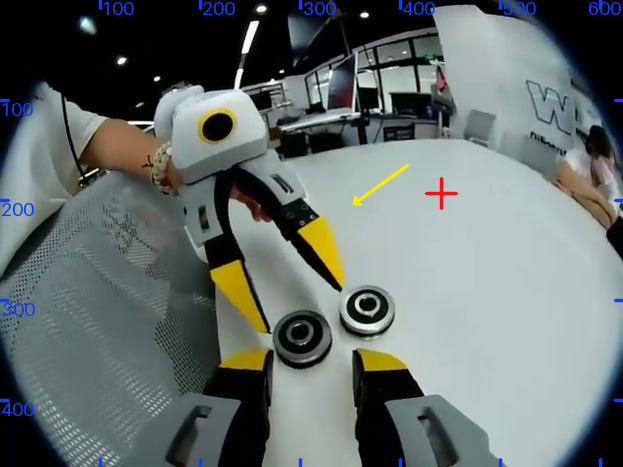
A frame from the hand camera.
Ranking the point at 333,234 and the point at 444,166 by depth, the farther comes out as the point at 444,166.
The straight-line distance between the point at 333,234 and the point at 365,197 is 11.5 centimeters.
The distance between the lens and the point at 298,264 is 21.9 centimeters.
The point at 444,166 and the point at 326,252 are 48.2 centimeters apart.
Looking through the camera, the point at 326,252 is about 13.3 centimeters away.
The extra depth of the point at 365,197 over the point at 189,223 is 19.0 centimeters.
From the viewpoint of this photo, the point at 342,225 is 26.7 centimeters away.
